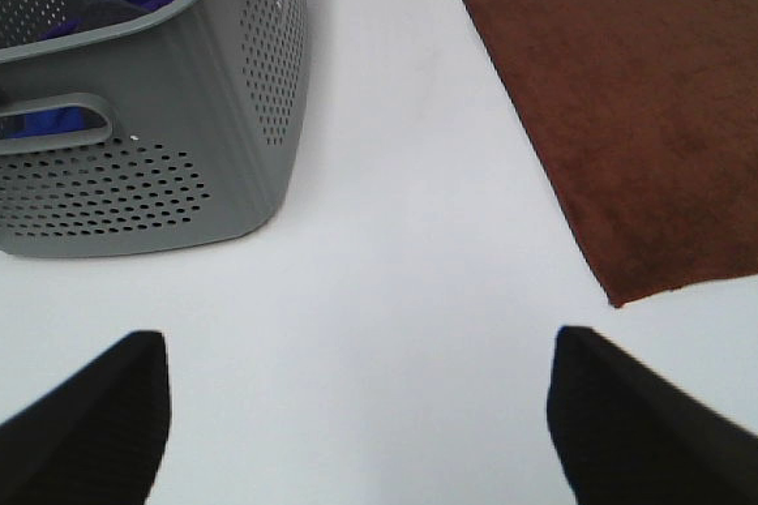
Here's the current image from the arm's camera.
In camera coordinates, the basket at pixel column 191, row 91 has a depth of 14.4 inches.
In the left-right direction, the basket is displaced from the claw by 3.6 inches to the left.
